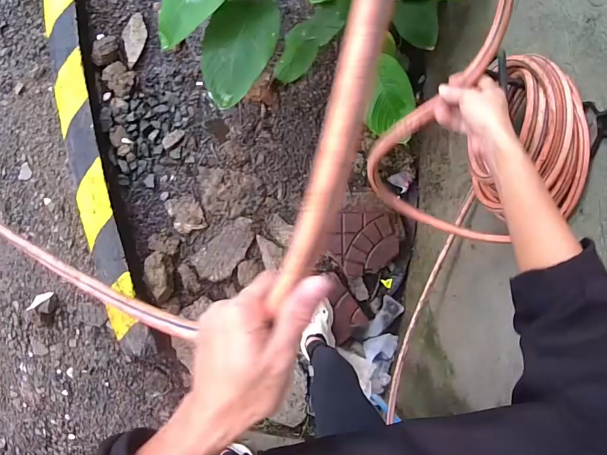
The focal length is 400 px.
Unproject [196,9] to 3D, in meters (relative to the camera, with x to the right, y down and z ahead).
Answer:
(-0.193, -0.405, 0.649)

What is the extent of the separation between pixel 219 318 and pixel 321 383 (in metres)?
0.655

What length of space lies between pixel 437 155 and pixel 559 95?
2.115ft

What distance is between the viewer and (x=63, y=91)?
1051 millimetres

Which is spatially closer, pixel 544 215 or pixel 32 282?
pixel 544 215

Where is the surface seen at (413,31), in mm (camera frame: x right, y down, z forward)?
(279, -488, 896)

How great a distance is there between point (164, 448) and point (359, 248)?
0.983m

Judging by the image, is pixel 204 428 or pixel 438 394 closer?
pixel 204 428

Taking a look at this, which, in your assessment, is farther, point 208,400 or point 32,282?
point 32,282

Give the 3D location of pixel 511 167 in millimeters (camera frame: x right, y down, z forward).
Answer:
(197, -56, 341)

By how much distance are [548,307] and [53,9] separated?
5.035 ft

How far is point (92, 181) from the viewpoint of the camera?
1104mm

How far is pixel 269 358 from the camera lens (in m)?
0.220

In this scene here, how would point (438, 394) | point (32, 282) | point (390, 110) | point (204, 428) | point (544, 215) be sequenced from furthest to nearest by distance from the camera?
1. point (32, 282)
2. point (438, 394)
3. point (390, 110)
4. point (544, 215)
5. point (204, 428)

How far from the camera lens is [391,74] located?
0.775m

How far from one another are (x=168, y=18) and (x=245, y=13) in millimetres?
153

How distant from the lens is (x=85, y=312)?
47.89 inches

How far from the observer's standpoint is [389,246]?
117.7 cm

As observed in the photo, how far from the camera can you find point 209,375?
0.230 metres

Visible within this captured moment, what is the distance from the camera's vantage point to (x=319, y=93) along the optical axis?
3.955 feet

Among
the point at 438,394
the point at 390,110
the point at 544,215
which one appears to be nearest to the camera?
the point at 544,215

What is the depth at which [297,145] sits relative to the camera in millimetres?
1226

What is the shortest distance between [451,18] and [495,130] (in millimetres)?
919
